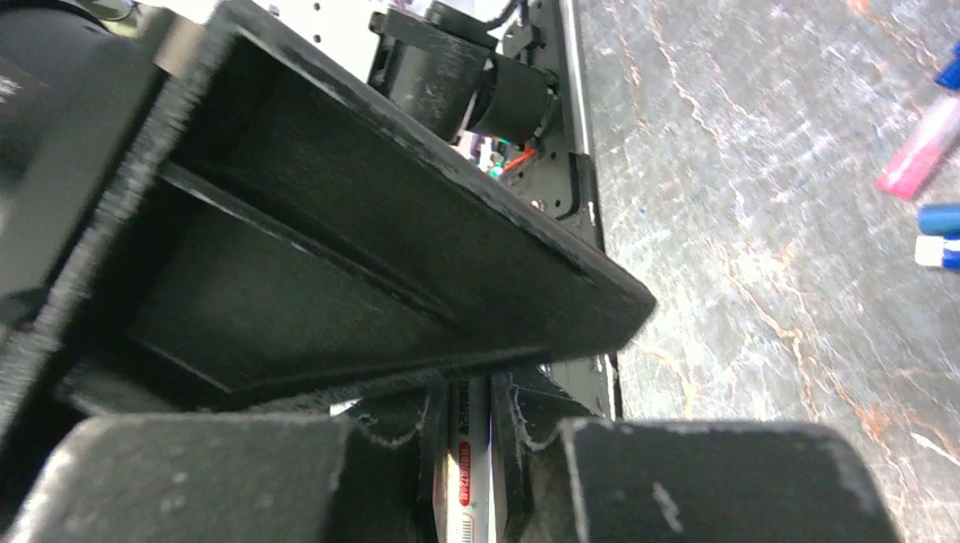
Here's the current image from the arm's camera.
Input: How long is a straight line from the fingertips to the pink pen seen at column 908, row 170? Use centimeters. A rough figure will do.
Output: 20 cm
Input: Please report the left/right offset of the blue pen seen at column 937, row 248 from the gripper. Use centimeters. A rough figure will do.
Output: Right: 19 cm
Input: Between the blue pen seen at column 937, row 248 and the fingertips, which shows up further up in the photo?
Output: The blue pen seen at column 937, row 248
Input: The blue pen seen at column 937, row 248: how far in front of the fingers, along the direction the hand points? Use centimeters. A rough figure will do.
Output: 5 cm
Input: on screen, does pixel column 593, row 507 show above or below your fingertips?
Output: Below
